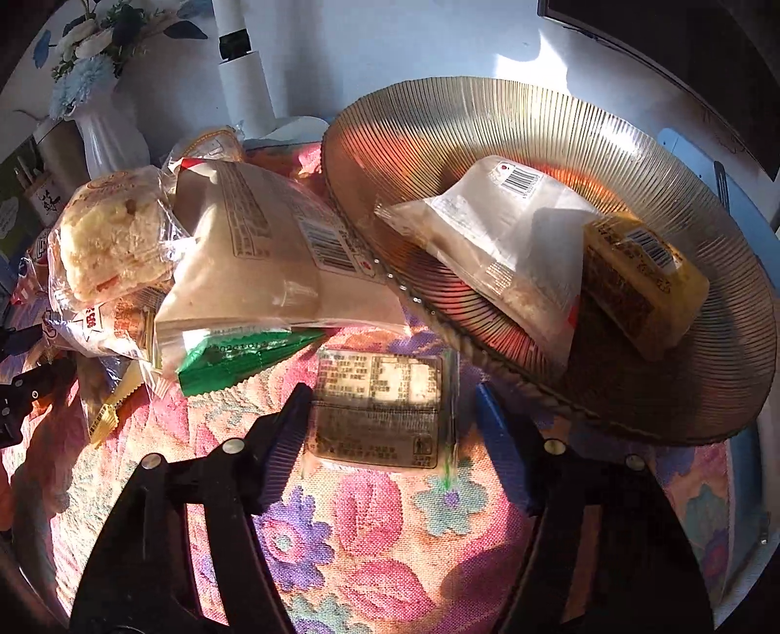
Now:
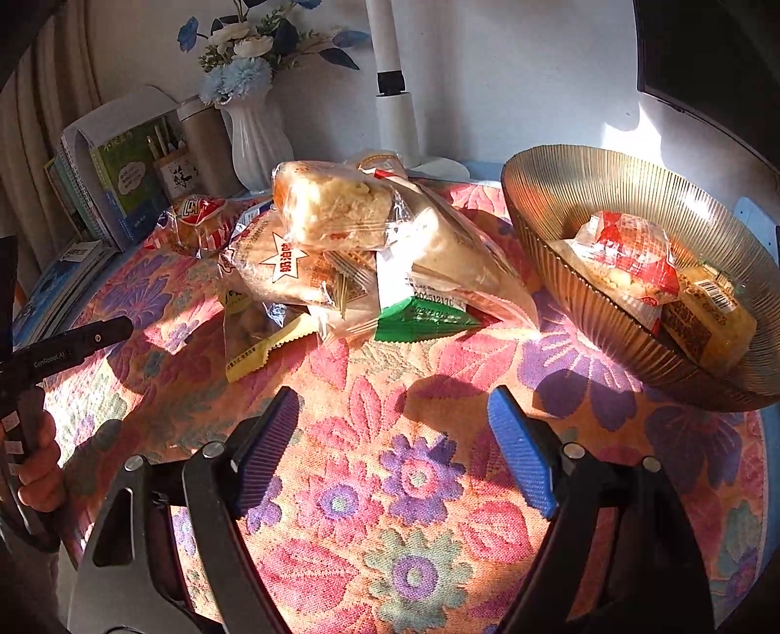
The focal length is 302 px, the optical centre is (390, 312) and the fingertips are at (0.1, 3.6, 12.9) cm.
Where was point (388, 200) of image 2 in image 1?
[155, 214]
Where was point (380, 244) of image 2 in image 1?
[165, 272]
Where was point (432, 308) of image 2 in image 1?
[240, 342]
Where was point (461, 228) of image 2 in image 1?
[262, 224]
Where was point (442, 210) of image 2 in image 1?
[243, 202]
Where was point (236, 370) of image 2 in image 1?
[97, 434]
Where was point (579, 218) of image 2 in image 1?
[462, 164]
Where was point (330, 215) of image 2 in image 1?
[92, 261]
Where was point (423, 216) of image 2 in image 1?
[201, 224]
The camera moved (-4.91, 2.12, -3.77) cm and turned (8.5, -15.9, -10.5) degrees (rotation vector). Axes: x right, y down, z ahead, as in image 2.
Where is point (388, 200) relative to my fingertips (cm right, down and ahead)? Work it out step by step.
In image 1: (155, 214)
Lens distortion: too large to triangulate
Depth by eye ≈ 13.5 cm
Right of the camera ≈ -0.1 cm
Down from the camera ≈ -5.3 cm
From the fingertips = (right, down, depth) - fingertips = (-0.1, -5.3, 13.5) - (0.1, 3.6, 12.9) = (-0.2, -8.9, 0.6) cm
Would the fingertips close on that exact spot? no
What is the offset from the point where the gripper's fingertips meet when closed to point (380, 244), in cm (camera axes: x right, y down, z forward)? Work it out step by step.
In image 1: (165, 272)
Lens distortion: too large to triangulate
Depth by eye ≈ 14.5 cm
Right of the camera = (x - centre x) * depth / focal length = (380 - 390) * 14.5 / 302 = -0.5 cm
Down from the camera = (y - centre y) * depth / focal length = (244 - 312) * 14.5 / 302 = -3.3 cm
From the fingertips = (right, down, depth) - fingertips = (-0.5, -3.3, 14.5) - (0.1, 3.6, 12.9) = (-0.6, -6.9, 1.6) cm
Would the fingertips close on that exact spot? no
